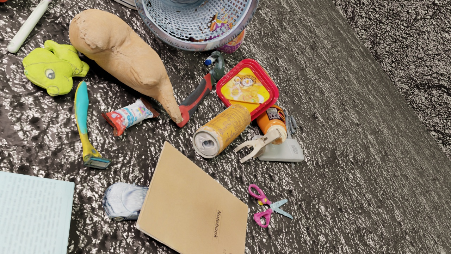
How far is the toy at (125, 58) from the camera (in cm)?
52.9
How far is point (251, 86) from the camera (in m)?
0.680
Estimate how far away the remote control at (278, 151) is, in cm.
75.1
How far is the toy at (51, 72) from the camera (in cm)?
46.3
